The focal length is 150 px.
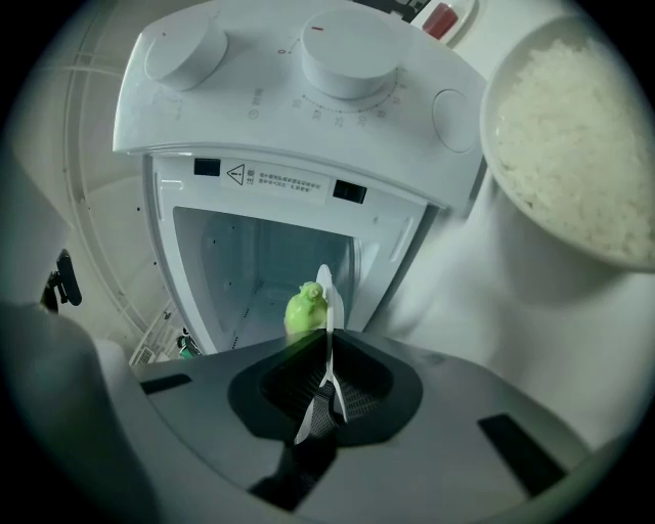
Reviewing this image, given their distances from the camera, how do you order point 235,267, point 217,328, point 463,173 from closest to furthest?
point 463,173 < point 217,328 < point 235,267

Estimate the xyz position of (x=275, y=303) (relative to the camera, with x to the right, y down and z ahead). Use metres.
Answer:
(-0.150, 0.127, 0.402)

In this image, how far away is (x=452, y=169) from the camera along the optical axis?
6.5 cm

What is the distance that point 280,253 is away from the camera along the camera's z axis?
392 millimetres

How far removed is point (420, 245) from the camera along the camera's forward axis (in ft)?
0.45

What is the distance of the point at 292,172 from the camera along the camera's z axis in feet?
0.30

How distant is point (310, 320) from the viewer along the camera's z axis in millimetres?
111

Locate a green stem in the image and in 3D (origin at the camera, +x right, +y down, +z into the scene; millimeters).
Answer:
[304, 308], at (-19, 38, 111)

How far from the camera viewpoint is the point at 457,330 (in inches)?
3.28

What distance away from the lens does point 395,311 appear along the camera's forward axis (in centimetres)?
15.8

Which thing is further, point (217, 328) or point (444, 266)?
point (217, 328)

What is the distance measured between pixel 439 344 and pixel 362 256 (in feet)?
0.33

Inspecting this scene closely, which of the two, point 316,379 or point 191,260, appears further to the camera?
point 191,260

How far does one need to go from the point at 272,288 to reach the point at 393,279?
0.36m

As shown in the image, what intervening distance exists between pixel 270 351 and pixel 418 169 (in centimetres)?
11.9

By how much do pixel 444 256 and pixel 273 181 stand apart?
138mm

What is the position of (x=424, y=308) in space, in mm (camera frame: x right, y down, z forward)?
(82, 45, 120)

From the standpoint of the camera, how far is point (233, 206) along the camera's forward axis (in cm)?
9.7
